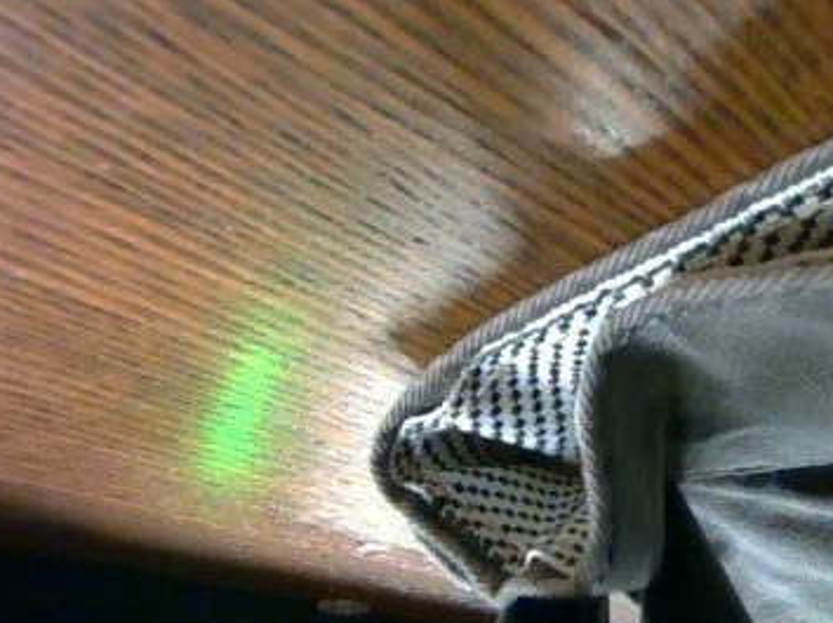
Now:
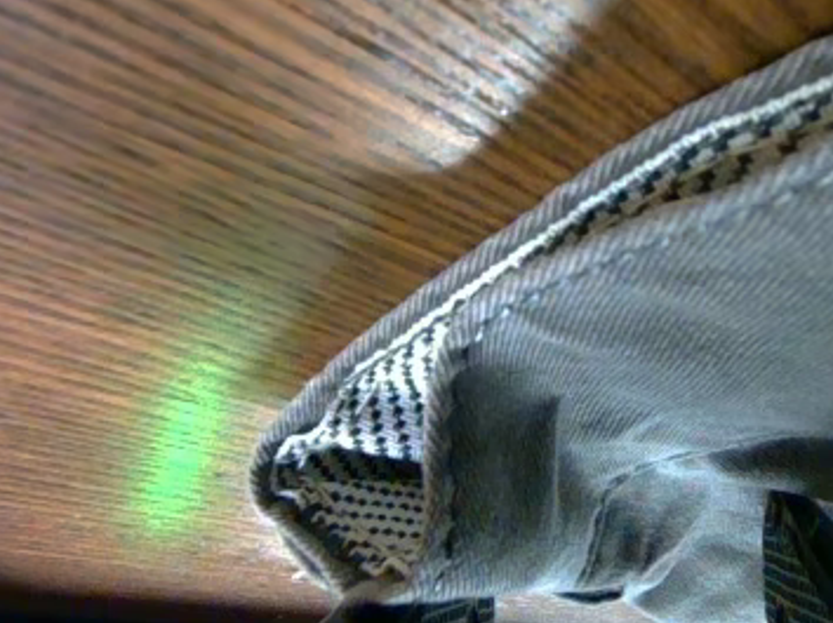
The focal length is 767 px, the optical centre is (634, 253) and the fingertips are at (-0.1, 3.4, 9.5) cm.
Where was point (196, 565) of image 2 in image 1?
[268, 530]
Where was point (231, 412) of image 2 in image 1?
[352, 380]
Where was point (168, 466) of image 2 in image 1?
[274, 429]
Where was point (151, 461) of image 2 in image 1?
[260, 423]
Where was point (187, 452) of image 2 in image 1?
[297, 417]
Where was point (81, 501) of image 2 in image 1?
[181, 456]
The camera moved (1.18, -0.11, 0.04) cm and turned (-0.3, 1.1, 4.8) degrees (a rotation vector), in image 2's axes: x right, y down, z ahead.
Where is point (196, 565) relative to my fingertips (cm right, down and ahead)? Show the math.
Same point in image 1: (268, 530)
Lens distortion: small
With the camera's turn undone = (268, 530) rotated by (0.3, -1.1, -4.8) degrees = (275, 558)
Parallax in x = 275 − 196 = 79 px
Pixels from centre = 275 − 634 = -359 px
Depth = (focal length × move right − pixels from centre × move ahead) / parallax = (767 × 1.18 − (-359) × 0.04) / 79 = (905.06 − (-14.36)) / 79 = 919.42 / 79 = 11.6 cm
Right of the camera = (x − centre x) × depth / focal length = (196 − 634) × 11.6 / 767 = -6.6 cm
Down from the camera = (y − centre y) × depth / focal length = (565 − 253) × 11.6 / 767 = 4.7 cm
From the fingertips = (right, down, depth) − fingertips = (-6.6, 4.7, 11.6) − (-0.1, 3.4, 9.5) = (-6.5, 1.3, 2.1) cm
Would the fingertips close on that exact spot? no
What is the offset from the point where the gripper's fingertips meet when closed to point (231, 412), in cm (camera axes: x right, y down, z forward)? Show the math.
Same point in image 1: (352, 380)
Lens distortion: small
With the camera's turn undone = (352, 380) rotated by (0.3, -1.1, -4.8) degrees = (347, 401)
Parallax in x = 347 − 231 = 116 px
Pixels from centre = 347 − 634 = -287 px
Depth = (focal length × move right − pixels from centre × move ahead) / parallax = (767 × 1.18 − (-287) × 0.04) / 116 = (905.06 − (-11.48)) / 116 = 916.54 / 116 = 7.9 cm
Right of the camera = (x − centre x) × depth / focal length = (231 − 634) × 7.9 / 767 = -4.2 cm
Down from the camera = (y − centre y) × depth / focal length = (412 − 253) × 7.9 / 767 = 1.6 cm
From the fingertips = (right, down, depth) − fingertips = (-4.2, 1.6, 7.9) − (-0.1, 3.4, 9.5) = (-4.1, -1.8, -1.6) cm
Would the fingertips close on that exact spot? no
